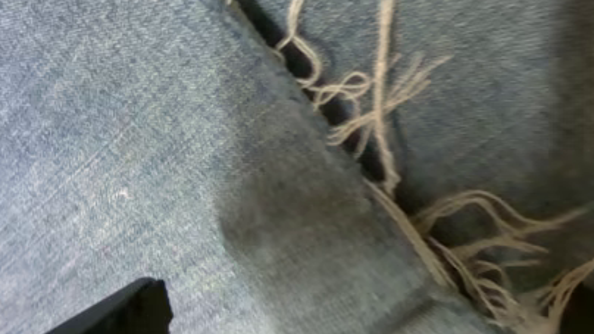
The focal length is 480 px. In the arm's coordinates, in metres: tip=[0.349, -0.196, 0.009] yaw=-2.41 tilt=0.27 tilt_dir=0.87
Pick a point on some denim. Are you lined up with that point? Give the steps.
Denim: at (113, 155)
Going straight down, the gripper lands at: (373, 257)
Offset right in the picture ≈ -0.068 m
Offset up in the picture ≈ 0.014 m
Picture right, in the arm's axes = (cos(yaw), sin(yaw)) = (cos(-2.41), sin(-2.41)) = (-0.744, -0.668)
Picture up, in the arm's axes = (-sin(yaw), cos(yaw)) = (0.668, -0.744)
Move = offset right * picture right + offset up * picture up = -0.068 * (-0.744, -0.668) + 0.014 * (0.668, -0.744) = (0.060, 0.035) m
New position = tip + move = (0.349, -0.196) + (0.060, 0.035) = (0.409, -0.161) m
Distance to move = sqrt(0.060^2 + 0.035^2) = 0.069 m
Lined up (within 0.02 m)? 0.069 >= 0.02, so no
